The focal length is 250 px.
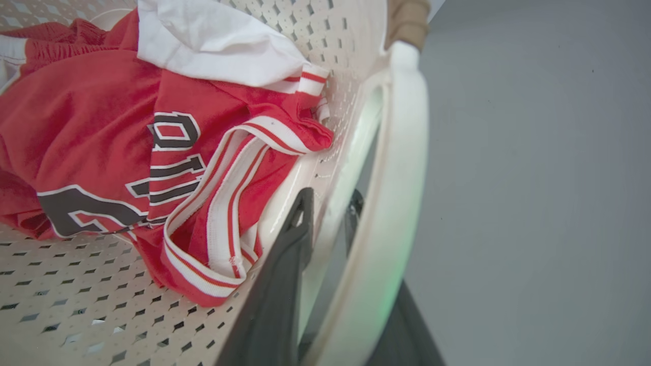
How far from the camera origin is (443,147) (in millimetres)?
433

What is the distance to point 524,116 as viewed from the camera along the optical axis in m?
0.439

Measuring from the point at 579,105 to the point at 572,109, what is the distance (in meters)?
0.017

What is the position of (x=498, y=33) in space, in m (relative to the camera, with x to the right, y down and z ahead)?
(0.320, -0.270, 0.448)

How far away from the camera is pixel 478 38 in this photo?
0.448 metres

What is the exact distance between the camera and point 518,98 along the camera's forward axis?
44.1 cm

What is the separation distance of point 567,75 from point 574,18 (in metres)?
0.120

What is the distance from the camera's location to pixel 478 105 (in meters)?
0.442

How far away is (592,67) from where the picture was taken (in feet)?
1.451

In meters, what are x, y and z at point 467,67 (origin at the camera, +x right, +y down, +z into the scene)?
(0.258, -0.203, 0.446)

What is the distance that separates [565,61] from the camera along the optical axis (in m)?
0.443

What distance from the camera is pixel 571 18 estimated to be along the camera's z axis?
1.468ft

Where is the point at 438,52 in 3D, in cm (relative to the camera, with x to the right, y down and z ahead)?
(20.7, -23.1, 44.8)

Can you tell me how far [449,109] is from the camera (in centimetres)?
44.3
